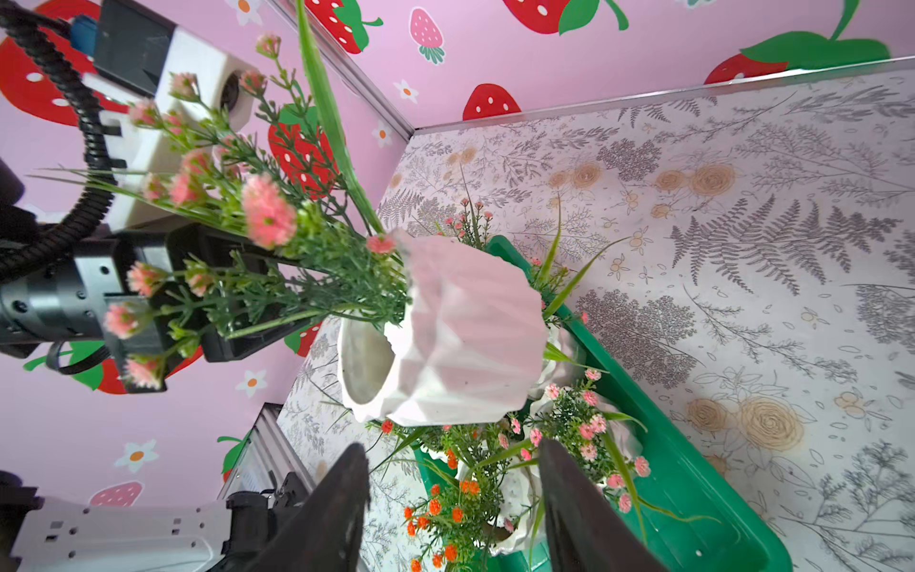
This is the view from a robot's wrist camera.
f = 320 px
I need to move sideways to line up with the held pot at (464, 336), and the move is 0.004 m to the right.
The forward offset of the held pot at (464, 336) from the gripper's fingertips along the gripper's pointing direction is 0.044 m.
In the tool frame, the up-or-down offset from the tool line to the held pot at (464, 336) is 0.011 m up.
